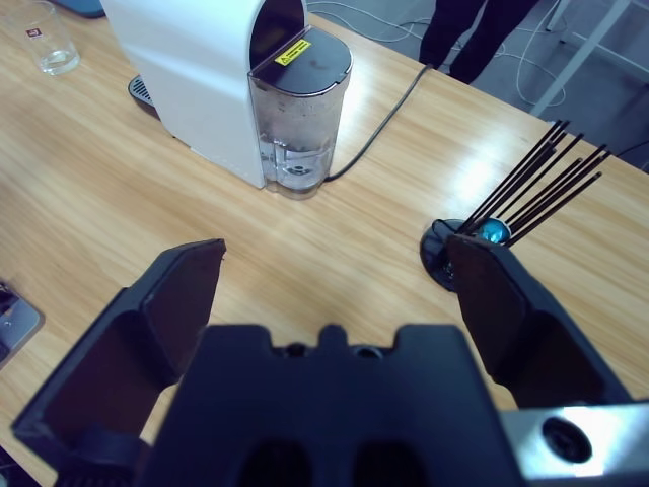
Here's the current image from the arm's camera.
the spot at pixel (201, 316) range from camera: 0.102 m
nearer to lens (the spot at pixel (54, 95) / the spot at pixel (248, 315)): the spot at pixel (248, 315)
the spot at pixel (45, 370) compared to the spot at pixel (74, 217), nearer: the spot at pixel (45, 370)
